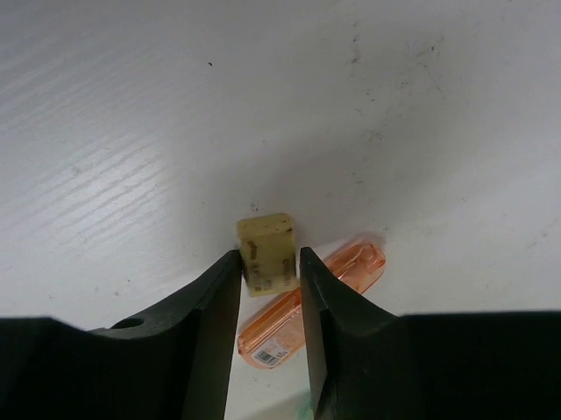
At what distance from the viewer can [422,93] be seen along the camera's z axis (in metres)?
0.129

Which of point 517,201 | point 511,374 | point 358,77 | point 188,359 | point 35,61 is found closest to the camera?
point 511,374

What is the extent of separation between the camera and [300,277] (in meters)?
0.142

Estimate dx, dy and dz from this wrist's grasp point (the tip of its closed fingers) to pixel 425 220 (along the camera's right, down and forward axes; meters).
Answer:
(0.072, -0.016, 0.012)

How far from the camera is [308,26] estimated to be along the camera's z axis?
11.0 centimetres

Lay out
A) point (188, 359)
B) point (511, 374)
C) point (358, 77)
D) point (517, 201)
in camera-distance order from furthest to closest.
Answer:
1. point (517, 201)
2. point (358, 77)
3. point (188, 359)
4. point (511, 374)

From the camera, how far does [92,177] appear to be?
120mm

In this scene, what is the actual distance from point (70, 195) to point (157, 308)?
64 mm

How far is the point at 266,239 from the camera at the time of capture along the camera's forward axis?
13.8 cm

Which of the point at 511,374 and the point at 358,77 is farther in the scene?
the point at 358,77

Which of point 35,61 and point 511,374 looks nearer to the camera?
point 511,374

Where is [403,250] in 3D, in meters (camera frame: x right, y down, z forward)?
(0.059, 0.019, 0.168)

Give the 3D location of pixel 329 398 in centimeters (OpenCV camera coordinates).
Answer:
(0.9, 3.5, 6.4)

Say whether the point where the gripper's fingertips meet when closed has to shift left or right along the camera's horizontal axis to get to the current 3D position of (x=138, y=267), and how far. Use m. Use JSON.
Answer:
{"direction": "left", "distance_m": 0.054}

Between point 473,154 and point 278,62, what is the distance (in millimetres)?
93

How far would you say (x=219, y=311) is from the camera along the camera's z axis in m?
0.097

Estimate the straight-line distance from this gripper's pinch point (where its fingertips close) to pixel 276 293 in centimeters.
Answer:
1.6

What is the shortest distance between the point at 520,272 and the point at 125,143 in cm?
21.1

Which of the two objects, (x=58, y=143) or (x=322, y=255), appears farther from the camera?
(x=322, y=255)

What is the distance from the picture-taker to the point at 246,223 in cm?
14.0

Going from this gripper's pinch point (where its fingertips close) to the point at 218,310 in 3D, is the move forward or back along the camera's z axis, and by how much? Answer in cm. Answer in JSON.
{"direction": "back", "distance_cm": 5.3}

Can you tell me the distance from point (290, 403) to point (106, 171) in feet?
0.583

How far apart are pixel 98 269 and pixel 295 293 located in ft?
0.277

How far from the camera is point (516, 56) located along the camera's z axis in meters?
0.129

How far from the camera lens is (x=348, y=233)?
0.509 ft

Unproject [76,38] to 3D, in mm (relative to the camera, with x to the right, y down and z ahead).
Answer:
(-60, -51, 99)

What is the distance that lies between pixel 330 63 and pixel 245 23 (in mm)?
31
